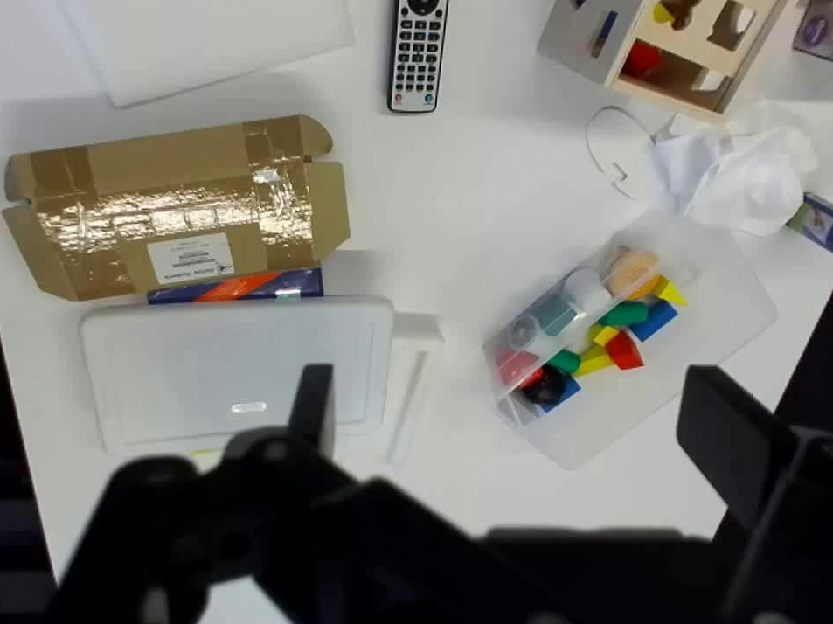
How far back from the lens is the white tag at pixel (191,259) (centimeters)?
65.2 centimeters
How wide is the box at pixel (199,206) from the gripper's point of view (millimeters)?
153 millimeters
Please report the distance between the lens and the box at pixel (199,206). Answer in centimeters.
61.6 centimeters
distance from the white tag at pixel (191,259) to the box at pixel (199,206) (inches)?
2.4 inches
